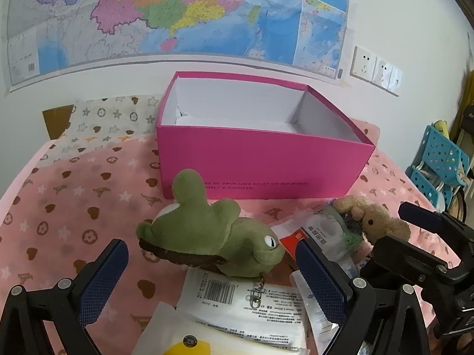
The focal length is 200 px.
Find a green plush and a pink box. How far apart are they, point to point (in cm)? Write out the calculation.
Green plush: pixel (195, 233), depth ≈ 15.1 cm
Pink box: pixel (255, 137), depth ≈ 20.1 cm
Difference in the image plane ≈ 10.3 cm
Depth difference = 20.1 − 15.1 = 5.0 cm
Distance = √(difference in the image plane² + depth difference²) = √(10.3² + 5.0²) = 11.4 cm
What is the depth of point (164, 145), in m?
0.203
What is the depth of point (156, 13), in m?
0.293
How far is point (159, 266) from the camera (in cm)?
18.7
